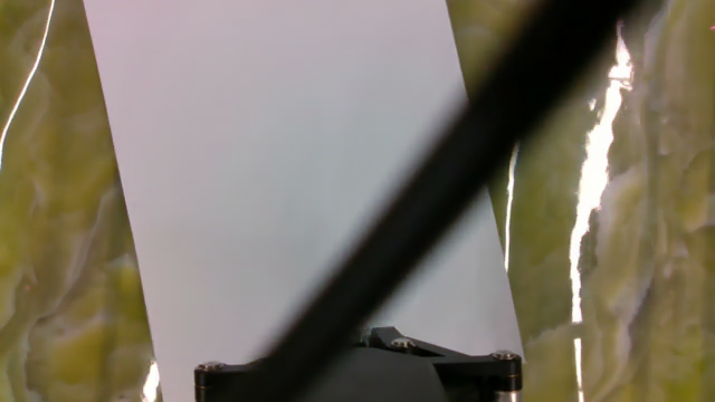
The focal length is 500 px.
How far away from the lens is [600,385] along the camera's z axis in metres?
0.30

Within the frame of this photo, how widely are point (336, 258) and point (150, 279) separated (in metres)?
0.11

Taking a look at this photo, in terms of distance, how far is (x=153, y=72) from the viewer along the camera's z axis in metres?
0.31

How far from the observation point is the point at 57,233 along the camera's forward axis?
1.018ft

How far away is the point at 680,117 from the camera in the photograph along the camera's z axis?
0.30 m

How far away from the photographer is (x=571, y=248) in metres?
0.30

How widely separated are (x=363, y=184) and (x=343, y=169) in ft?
0.05

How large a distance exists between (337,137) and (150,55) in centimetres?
12.6

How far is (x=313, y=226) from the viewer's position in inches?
11.96

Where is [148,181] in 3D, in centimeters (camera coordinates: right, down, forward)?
(-13.0, -1.6, 30.8)

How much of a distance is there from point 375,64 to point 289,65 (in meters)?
0.05

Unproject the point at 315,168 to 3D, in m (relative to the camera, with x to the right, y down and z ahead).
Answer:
(-0.028, -0.024, 0.305)

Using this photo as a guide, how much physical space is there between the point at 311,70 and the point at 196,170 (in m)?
0.09

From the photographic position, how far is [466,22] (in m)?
0.30

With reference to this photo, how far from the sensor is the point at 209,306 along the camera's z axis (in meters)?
0.30

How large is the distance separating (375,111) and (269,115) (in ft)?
0.21

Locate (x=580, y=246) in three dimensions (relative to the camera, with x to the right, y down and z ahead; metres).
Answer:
(0.130, 0.023, 0.302)

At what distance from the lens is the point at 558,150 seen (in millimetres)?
304
